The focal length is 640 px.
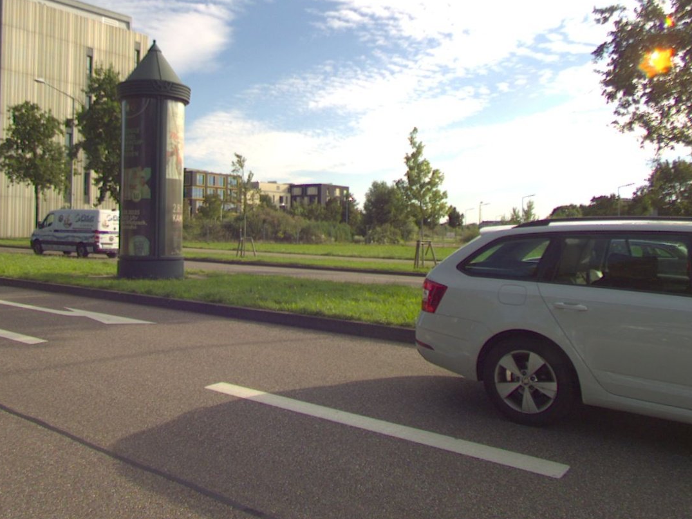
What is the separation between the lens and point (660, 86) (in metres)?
21.0

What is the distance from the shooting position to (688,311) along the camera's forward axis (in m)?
4.32

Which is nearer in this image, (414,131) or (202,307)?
(202,307)

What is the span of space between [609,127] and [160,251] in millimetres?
16174

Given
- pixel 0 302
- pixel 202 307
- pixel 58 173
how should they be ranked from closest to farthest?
pixel 202 307
pixel 0 302
pixel 58 173

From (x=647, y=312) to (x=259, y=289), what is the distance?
8197mm

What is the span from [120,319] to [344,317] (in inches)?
133

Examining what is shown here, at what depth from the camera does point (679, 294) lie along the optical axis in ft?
14.4

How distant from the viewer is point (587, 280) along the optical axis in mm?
4802

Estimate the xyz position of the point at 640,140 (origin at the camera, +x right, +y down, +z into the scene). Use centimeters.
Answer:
(960, -389, 2253)

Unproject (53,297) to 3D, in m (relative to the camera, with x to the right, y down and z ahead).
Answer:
(-5.67, 0.74, 11.87)

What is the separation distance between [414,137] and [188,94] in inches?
487

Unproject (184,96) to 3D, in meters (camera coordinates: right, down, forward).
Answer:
(-3.66, -3.59, 14.01)

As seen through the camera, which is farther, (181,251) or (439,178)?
(439,178)

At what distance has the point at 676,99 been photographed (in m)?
21.1

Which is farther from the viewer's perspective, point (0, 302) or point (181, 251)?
point (181, 251)

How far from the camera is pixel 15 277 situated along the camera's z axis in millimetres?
13755

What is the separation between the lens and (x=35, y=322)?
29.2ft

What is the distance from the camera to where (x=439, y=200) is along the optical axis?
2482 centimetres

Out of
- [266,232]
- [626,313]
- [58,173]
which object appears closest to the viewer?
[626,313]

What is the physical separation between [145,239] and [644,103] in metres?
15.9

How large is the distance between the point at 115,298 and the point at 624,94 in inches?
730

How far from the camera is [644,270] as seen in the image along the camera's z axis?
5.10m
